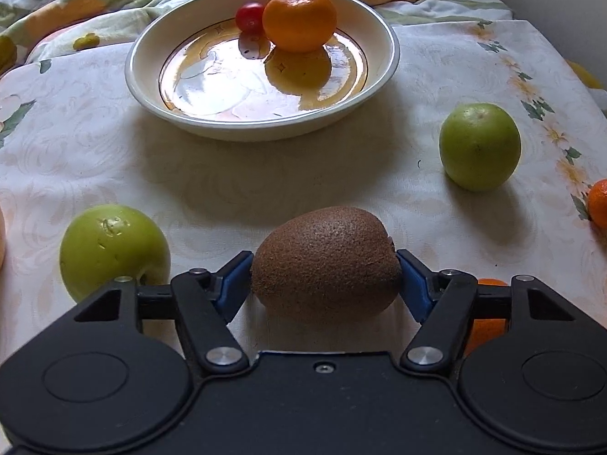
[request] Depth check: which is nearer the camera, the orange near (300, 19) or the kiwi?
[reply] The kiwi is closer.
[request] Let's figure out how wide the kiwi is.
[reply] Maybe 5.6 centimeters.
